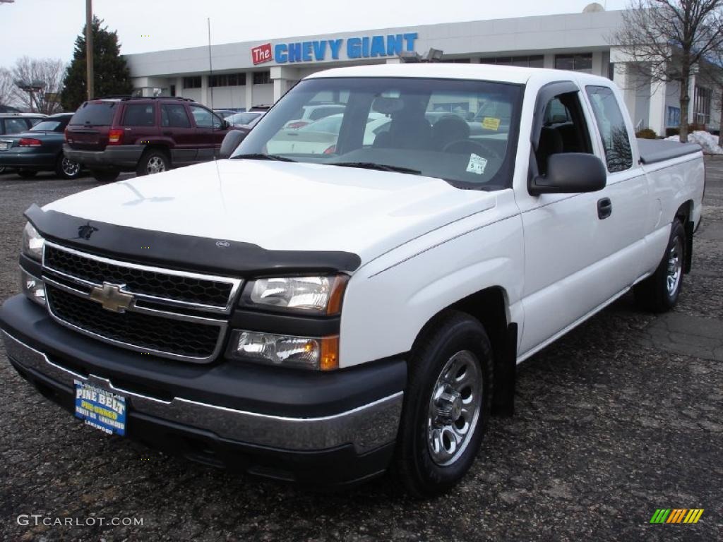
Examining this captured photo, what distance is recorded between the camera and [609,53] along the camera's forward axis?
40750 mm

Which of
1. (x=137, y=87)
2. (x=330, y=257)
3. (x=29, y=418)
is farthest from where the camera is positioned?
(x=137, y=87)

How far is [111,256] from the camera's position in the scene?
9.25ft

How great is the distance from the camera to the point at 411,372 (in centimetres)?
283

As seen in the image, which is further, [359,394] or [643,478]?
[643,478]

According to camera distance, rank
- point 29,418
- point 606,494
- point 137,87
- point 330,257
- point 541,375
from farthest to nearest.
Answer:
point 137,87, point 541,375, point 29,418, point 606,494, point 330,257

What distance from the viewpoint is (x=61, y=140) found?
17734mm

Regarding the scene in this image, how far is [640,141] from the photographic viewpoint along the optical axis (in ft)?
21.5

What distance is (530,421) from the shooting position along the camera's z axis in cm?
403

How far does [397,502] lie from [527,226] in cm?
139

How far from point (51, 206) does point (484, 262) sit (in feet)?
6.31

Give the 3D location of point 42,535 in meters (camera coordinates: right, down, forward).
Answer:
(-1.20, 1.00, 2.88)

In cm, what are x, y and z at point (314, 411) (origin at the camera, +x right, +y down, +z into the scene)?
(-15, 45, 248)

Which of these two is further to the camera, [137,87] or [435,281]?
[137,87]

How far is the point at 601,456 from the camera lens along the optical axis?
11.9 ft

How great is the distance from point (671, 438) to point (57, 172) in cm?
1687

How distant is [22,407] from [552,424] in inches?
111

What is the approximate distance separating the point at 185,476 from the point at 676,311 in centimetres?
454

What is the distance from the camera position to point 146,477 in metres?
3.33

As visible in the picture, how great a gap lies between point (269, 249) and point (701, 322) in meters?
4.56

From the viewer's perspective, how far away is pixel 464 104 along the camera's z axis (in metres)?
3.93

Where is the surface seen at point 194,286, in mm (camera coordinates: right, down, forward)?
(-580, 55, 2648)

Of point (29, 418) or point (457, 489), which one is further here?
point (29, 418)
